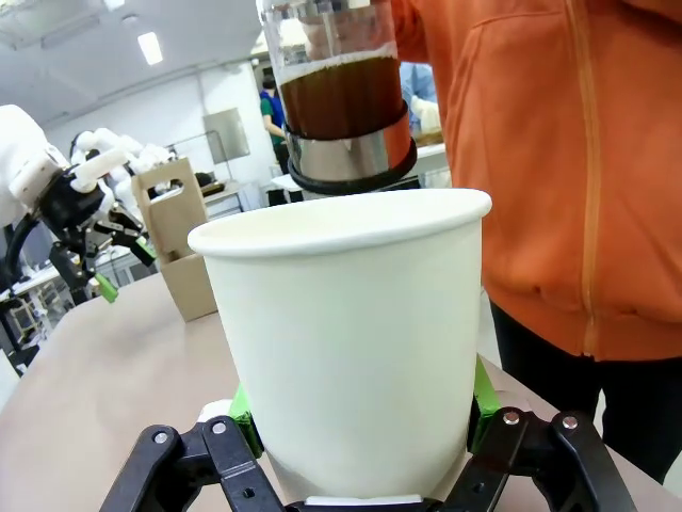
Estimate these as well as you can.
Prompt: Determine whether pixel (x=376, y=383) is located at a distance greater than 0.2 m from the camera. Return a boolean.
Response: false

